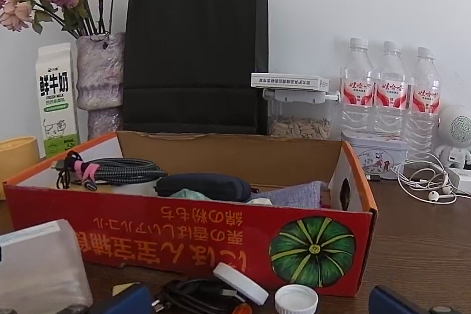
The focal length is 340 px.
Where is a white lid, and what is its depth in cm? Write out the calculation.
Position in the image: (240, 284)
Opposite edges: (216, 266), (265, 299)
Apparent size = √((265 − 216)² + (299 − 266)²) = 59 px
Real size ≈ 3.9 cm
Distance from the camera = focal length × real size ÷ apparent size = 340 × 3.9 ÷ 59 = 22.5 cm
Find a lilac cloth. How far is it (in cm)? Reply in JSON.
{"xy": [296, 194], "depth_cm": 32.1}
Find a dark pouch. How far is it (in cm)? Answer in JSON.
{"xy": [205, 184], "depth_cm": 28.6}
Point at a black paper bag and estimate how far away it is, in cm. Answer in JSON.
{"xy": [193, 57], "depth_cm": 52.4}
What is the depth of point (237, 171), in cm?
45.6
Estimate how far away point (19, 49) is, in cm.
68.6
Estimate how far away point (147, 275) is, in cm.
25.8
